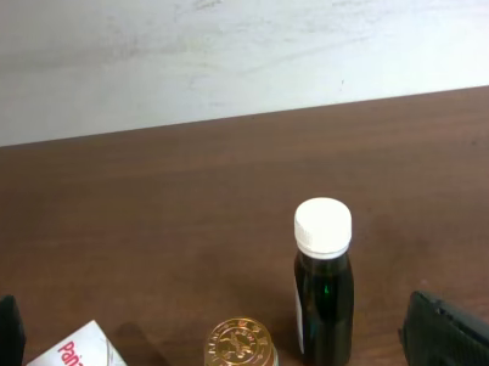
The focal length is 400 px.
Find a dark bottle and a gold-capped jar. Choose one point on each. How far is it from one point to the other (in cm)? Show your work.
Dark bottle: at (321, 218), depth: about 21.0 cm
Gold-capped jar: at (241, 355), depth: about 21.2 cm
Offset in the image plane: about 8.6 cm
Depth offset = 21.2 - 21.0 = 0.2 cm
Total distance = sqrt(offset in the image plane^2 + depth offset^2) = sqrt(8.6^2 + 0.2^2) = 8.6 cm
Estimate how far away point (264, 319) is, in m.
0.29
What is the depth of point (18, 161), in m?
0.60
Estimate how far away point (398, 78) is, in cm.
58.3
